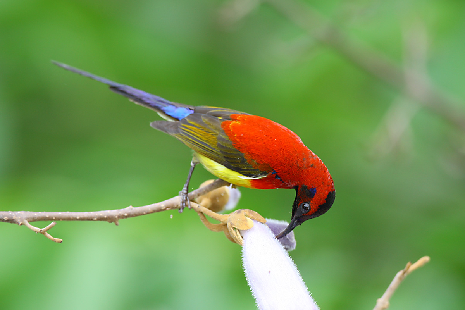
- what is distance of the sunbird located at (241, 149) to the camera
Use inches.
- About 8.6 in.
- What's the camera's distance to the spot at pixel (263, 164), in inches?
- About 8.3 in.
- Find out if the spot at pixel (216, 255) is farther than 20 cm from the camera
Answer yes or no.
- Yes.
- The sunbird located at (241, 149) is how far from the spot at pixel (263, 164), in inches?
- About 0.5 in.
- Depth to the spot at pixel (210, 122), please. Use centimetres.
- About 23.1 cm.
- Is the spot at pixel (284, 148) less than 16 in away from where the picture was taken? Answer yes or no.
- Yes.
